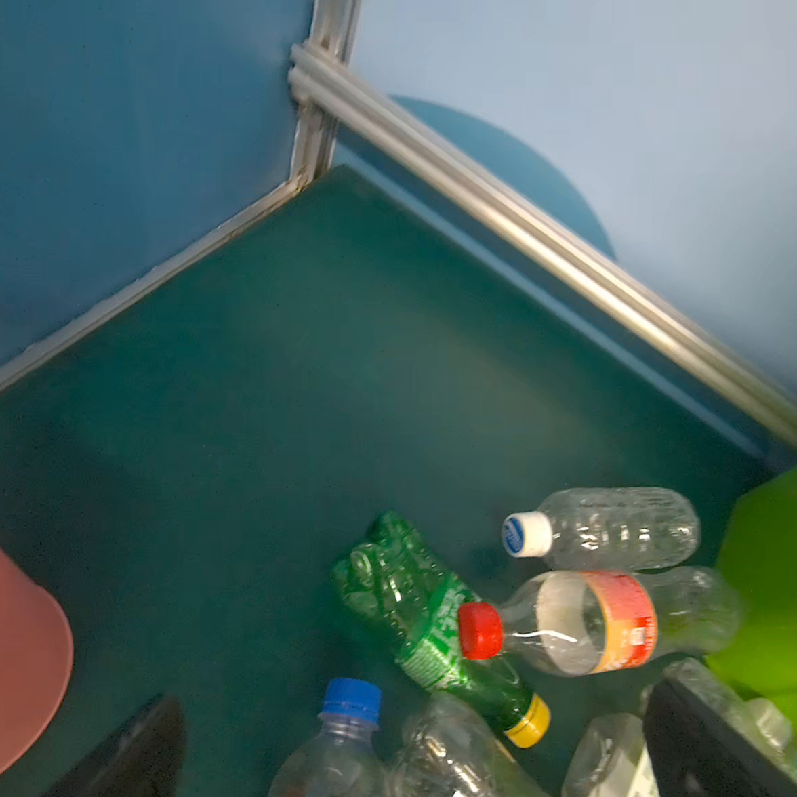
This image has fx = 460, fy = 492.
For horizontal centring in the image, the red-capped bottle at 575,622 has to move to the left.
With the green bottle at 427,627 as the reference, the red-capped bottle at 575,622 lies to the right in the picture.
